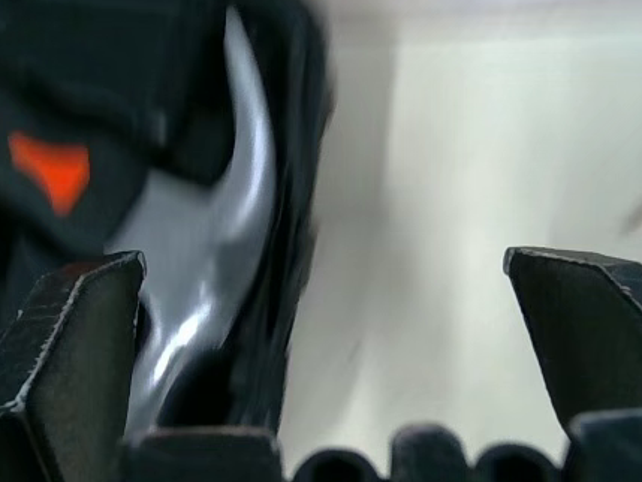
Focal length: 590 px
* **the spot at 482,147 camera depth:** 156 millimetres.
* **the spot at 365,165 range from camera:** 158 millimetres.
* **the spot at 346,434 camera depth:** 140 millimetres.
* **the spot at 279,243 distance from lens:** 140 millimetres.
